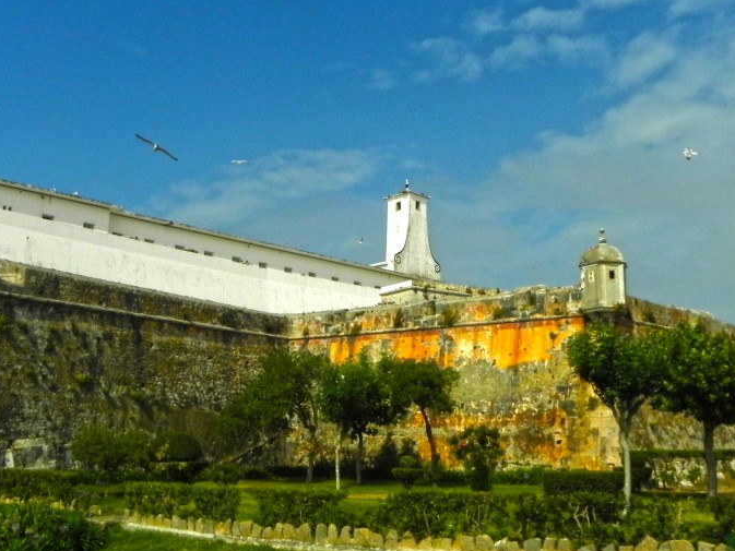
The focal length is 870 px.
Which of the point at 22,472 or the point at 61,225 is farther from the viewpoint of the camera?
the point at 61,225

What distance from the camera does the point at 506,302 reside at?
2699 cm

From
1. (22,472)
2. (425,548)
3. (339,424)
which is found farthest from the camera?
(339,424)

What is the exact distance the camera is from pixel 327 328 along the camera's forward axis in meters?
31.5

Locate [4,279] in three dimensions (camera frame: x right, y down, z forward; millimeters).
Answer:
(-10202, 117, 23836)

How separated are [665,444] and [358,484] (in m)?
9.05

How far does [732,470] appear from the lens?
23.6 meters

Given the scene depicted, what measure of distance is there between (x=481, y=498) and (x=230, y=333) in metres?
19.6

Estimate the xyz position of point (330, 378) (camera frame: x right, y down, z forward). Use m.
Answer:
(-1.03, 2.83, 23.74)

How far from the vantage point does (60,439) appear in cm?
2347

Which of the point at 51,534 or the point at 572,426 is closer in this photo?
the point at 51,534

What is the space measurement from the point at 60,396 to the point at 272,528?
44.3ft

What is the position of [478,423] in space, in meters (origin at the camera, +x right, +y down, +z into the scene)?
(3.34, 4.49, 26.29)

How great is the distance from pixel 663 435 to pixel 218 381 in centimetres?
1405

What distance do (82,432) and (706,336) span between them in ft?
49.8

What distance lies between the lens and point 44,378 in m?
23.7

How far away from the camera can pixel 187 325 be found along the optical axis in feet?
94.0

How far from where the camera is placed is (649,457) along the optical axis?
2140 centimetres

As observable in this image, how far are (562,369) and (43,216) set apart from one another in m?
19.5

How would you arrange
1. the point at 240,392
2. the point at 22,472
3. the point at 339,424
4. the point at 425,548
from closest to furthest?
the point at 425,548
the point at 22,472
the point at 339,424
the point at 240,392

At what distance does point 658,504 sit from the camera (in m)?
11.2

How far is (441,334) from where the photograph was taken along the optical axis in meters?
28.4
